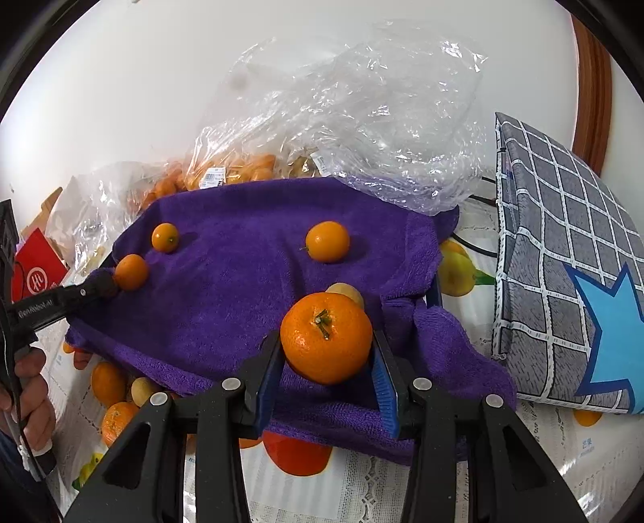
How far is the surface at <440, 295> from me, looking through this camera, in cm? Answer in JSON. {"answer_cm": 12.6}
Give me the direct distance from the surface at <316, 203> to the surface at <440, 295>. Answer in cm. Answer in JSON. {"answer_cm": 15.4}
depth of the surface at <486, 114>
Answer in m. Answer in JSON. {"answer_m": 0.280}
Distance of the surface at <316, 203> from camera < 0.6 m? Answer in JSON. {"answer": true}
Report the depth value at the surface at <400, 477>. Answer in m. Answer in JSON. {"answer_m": 0.090}
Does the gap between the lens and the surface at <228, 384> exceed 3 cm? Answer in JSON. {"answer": true}
